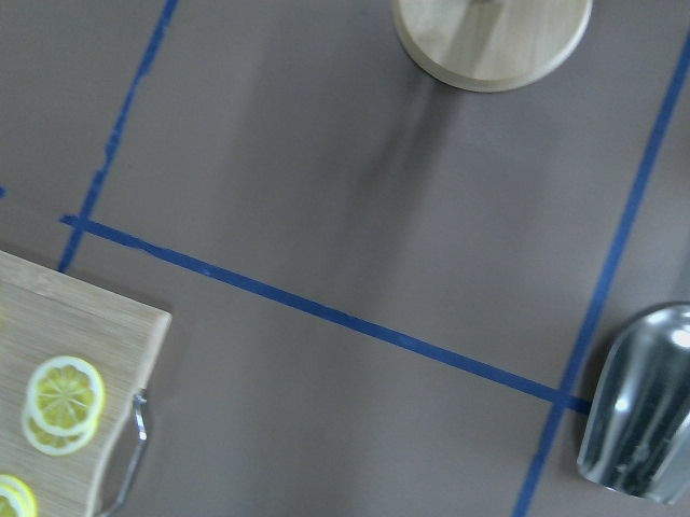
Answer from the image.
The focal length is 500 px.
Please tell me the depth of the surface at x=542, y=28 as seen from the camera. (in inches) About 15.0 in
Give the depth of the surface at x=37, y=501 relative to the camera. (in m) About 0.376 m
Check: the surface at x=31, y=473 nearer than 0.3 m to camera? No
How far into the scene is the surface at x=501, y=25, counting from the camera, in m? About 0.382 m
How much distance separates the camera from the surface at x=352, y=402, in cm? About 38.2 cm
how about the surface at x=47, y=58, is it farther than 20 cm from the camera Yes
